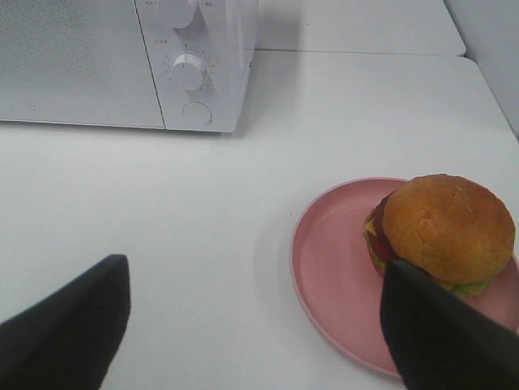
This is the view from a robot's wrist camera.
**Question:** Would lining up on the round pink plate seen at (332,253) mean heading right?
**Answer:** Yes.

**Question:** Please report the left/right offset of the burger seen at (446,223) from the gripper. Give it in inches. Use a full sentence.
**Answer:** I need to move sideways to line up with the burger seen at (446,223), and the move is 5.6 inches to the right.

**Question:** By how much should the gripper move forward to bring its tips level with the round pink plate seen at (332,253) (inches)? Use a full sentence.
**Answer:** The fingertips would draw even with the round pink plate seen at (332,253) after a forward move of 9.7 inches.

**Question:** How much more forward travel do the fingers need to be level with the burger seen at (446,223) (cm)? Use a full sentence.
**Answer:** Ignoring sideways offset, the burger seen at (446,223) is ahead of the fingertips along the approach axis by 17.1 centimetres.

